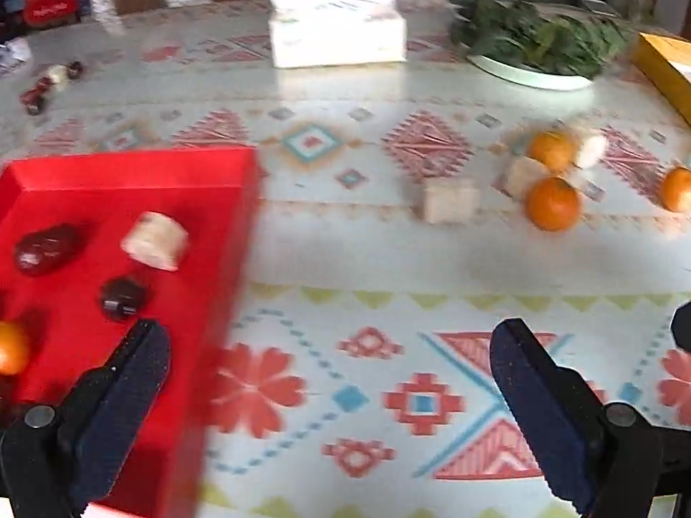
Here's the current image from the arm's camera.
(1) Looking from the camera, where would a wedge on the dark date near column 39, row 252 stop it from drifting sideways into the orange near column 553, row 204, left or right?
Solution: Right
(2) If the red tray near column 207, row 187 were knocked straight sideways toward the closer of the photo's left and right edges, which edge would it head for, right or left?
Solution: Left
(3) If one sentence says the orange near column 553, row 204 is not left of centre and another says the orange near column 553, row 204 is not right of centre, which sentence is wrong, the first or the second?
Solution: The second
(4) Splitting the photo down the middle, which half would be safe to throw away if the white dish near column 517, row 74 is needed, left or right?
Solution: Left
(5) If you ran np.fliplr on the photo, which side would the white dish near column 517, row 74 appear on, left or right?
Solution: Left
